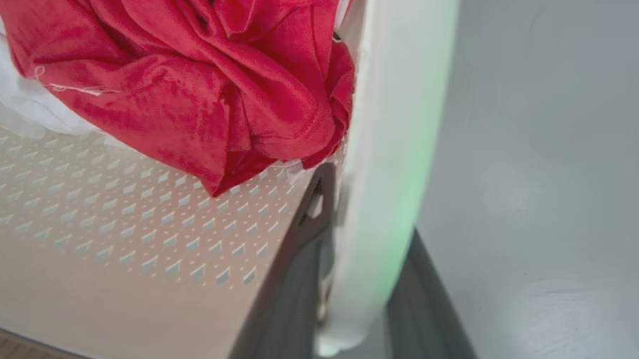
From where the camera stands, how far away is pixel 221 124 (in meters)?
0.197

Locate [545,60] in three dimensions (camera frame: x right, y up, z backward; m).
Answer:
(0.141, 0.074, -0.200)

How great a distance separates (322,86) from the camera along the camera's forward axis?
197 mm

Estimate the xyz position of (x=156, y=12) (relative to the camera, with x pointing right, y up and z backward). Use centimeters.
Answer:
(-7.9, 8.2, -16.8)

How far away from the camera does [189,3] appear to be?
0.170 m

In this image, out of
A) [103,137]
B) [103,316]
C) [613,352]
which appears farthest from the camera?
[613,352]

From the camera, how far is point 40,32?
0.172 meters

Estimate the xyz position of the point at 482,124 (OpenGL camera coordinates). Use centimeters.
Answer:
(11.0, 3.8, -22.7)

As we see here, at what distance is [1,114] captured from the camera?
0.745ft

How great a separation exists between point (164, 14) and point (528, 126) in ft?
0.744

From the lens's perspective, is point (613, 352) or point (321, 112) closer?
point (321, 112)

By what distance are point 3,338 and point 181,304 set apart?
0.212 ft

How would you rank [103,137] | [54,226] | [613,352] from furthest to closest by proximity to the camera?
1. [613,352]
2. [103,137]
3. [54,226]

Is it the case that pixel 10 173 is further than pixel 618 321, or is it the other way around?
pixel 618 321

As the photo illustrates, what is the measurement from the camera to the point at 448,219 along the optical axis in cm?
26.6

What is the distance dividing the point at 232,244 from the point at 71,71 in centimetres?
11.7

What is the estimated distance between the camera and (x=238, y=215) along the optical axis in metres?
0.209

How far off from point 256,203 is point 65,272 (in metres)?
0.097

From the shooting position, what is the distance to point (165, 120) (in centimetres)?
19.6

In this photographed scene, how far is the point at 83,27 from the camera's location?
0.565 feet

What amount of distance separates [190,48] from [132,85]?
38 mm

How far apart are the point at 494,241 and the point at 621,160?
4.08 inches

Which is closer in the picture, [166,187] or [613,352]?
[166,187]
